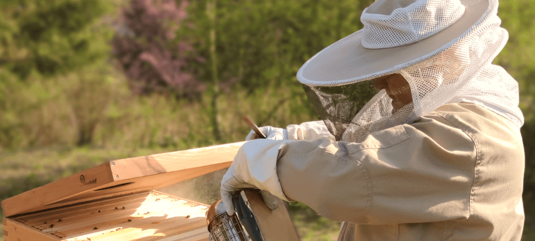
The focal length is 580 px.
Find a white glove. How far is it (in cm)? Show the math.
Pixel: (254, 172)
Endpoints: (226, 210), (278, 140)
Span in pixels = √((278 - 226)² + (210 - 140)²) = 87 px
Physical span ≈ 16.7 cm
Depth = focal length · physical span / span in pixels = 580 · 16.7 / 87 = 111.3 cm
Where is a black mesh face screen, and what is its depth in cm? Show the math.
Pixel: (339, 103)
Endpoints: (316, 111), (378, 90)
Span in pixels = √((378 - 316)² + (111 - 90)²) = 65 px
Physical span ≈ 15.1 cm
Depth = focal length · physical span / span in pixels = 580 · 15.1 / 65 = 134.7 cm
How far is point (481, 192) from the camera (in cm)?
105.9
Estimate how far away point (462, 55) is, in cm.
108.1
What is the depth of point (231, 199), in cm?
120.0
